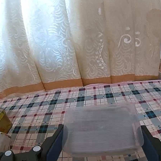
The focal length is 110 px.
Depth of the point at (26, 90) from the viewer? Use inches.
approximately 16.0in
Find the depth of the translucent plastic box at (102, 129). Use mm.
approximately 97mm
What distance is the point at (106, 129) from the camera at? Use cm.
approximately 9.7cm
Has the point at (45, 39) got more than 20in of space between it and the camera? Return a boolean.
false
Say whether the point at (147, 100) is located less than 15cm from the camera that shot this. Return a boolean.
false
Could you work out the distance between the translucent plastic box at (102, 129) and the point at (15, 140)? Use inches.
approximately 8.7in
